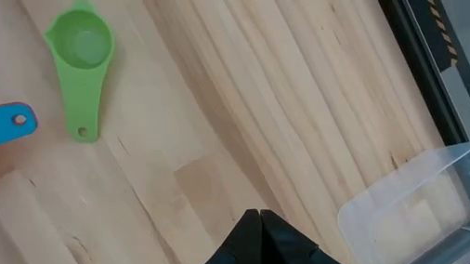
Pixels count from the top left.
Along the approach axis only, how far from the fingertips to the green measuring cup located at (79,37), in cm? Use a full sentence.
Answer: For the fingertips to be even with the green measuring cup located at (79,37), the arm must advance 24.0 centimeters.
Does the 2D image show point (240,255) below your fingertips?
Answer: Yes.
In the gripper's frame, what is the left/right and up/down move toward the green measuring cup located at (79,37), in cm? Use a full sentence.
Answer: In the gripper's own frame, pointing the fingers straight at the green measuring cup located at (79,37) calls for a shift of 16.8 centimeters left and 7.3 centimeters up.
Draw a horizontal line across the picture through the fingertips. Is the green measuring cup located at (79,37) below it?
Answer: No.
